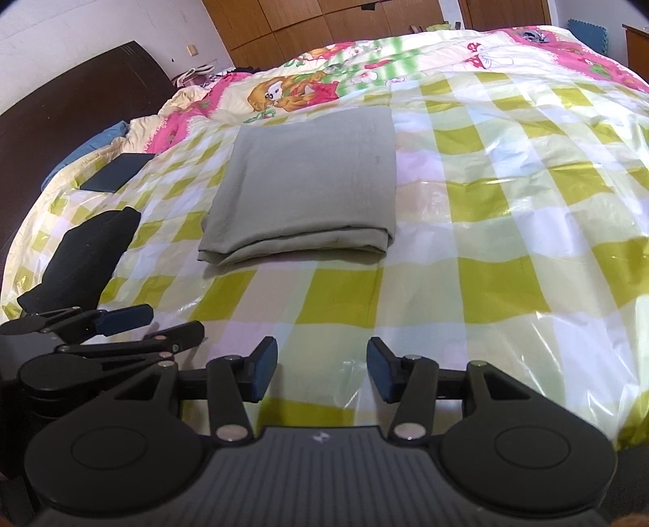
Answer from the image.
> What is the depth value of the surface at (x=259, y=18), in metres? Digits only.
1.622
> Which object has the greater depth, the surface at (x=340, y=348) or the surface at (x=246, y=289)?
surface at (x=246, y=289)
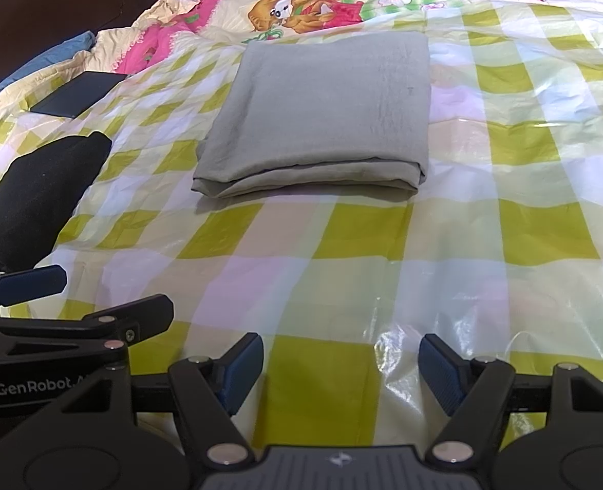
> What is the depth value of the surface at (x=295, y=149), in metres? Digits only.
0.285
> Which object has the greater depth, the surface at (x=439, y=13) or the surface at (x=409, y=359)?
surface at (x=439, y=13)
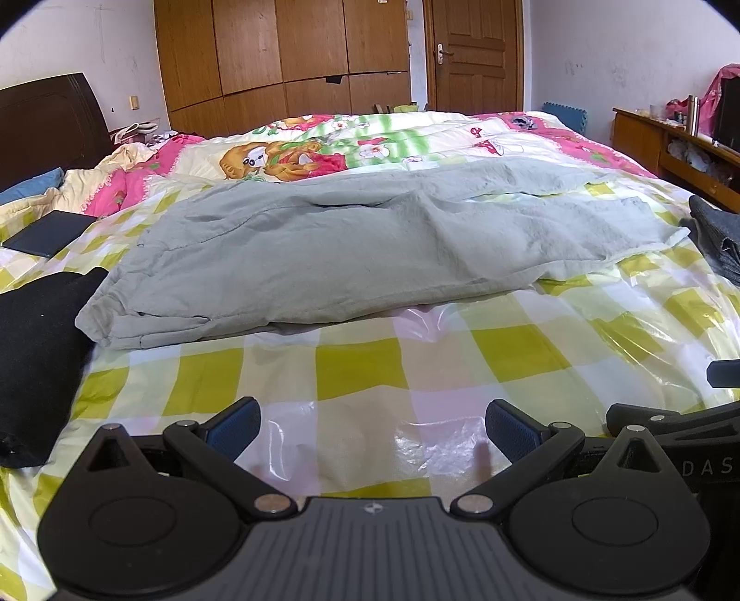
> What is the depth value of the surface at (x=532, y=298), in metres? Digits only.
0.270
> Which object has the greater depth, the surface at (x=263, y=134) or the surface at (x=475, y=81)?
surface at (x=475, y=81)
